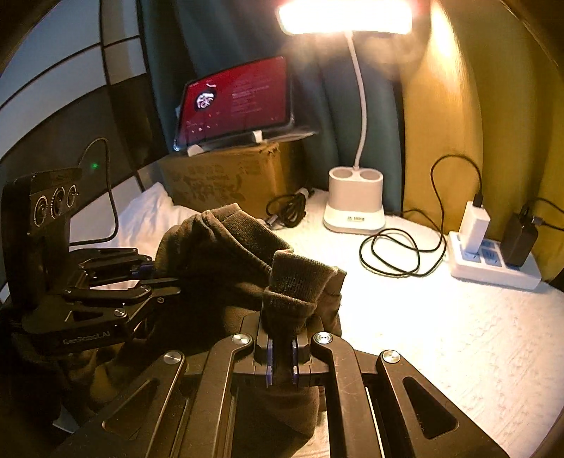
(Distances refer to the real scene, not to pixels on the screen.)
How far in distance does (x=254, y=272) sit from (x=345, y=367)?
80 mm

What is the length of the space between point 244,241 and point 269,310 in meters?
0.06

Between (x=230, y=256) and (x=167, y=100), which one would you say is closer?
(x=230, y=256)

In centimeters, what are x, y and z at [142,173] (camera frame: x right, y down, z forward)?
(-33.6, -16.8, 43.6)

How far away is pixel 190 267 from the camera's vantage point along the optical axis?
13.4 centimetres

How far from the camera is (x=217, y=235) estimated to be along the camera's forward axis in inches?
5.21

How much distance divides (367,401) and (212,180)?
0.40m

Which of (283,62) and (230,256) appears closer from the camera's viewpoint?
(230,256)

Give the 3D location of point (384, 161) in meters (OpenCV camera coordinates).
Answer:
(0.166, -0.128, 0.304)

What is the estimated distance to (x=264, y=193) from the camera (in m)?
0.35

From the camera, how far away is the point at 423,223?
318mm

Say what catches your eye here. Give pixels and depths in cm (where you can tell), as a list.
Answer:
- sock (226,254): 13.2 cm
- white power strip (494,268)

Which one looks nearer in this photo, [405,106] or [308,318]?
[308,318]

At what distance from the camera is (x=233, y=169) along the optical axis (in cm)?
34.3

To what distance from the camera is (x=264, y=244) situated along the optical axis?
0.432ft

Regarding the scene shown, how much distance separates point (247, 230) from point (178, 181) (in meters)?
0.36

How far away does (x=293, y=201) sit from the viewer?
378 mm

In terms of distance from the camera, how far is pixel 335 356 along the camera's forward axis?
6.9 cm
